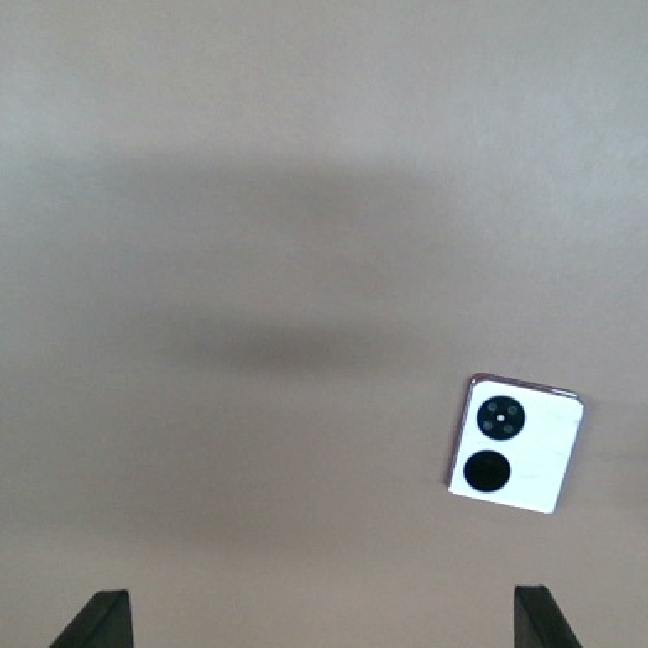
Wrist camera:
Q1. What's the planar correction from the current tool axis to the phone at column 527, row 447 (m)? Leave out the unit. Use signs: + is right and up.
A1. 0.122, -0.030

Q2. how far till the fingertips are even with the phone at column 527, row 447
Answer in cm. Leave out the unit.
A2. 27.1

